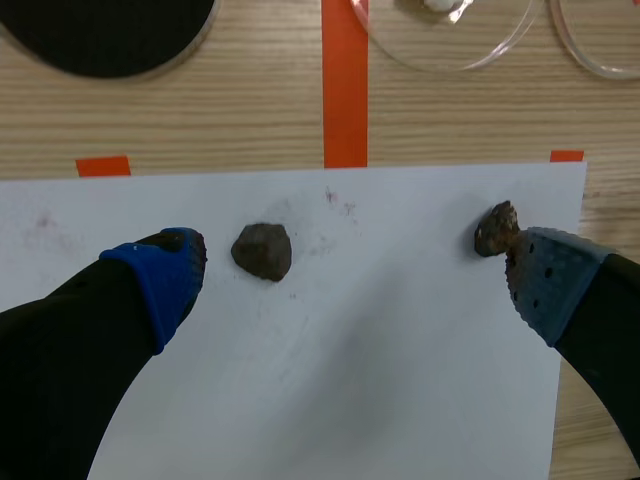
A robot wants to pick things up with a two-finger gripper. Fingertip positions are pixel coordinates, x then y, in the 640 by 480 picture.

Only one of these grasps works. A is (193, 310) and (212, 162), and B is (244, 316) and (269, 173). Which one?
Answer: B

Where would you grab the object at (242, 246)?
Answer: [[207, 257], [313, 240]]

